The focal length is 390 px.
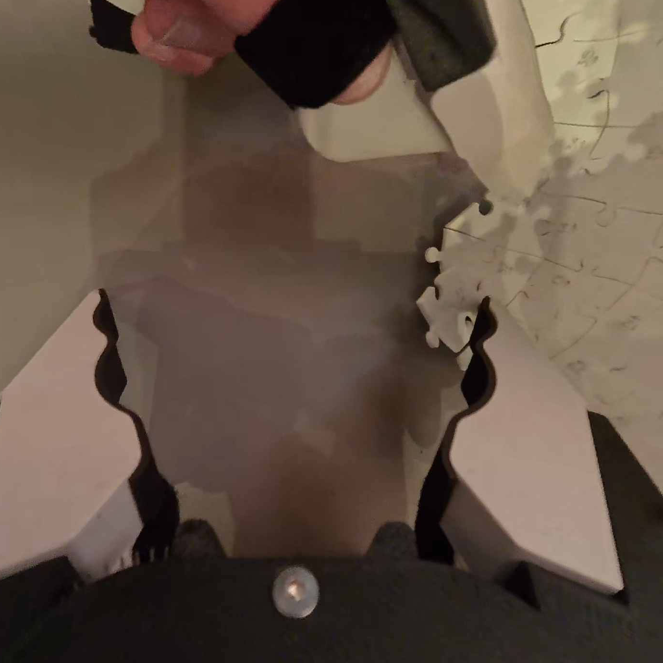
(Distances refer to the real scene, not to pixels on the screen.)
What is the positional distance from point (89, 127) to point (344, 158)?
10.4 cm

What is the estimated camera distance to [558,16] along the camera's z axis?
106 mm

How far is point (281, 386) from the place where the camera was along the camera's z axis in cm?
14.1

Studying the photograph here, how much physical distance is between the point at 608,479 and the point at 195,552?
0.071 metres

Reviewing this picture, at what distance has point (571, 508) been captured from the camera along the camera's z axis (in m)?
0.069

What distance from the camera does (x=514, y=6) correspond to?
0.265 ft

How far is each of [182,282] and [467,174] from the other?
0.391 ft

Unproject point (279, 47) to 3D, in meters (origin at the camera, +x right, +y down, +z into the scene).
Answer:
(-0.012, -0.061, 0.082)

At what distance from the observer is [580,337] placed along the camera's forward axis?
0.418ft

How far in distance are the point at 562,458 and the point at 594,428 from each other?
0.013 metres

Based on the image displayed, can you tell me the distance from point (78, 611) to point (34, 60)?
19.1 centimetres

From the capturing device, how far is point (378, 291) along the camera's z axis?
0.149 m

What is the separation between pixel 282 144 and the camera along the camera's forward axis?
0.492 feet

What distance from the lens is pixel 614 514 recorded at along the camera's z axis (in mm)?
68

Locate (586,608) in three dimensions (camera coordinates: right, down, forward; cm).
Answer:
(3.3, 3.7, 5.7)

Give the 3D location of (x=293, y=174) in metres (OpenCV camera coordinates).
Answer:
(-0.016, -0.062, 0.149)

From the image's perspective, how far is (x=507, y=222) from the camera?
0.139 metres
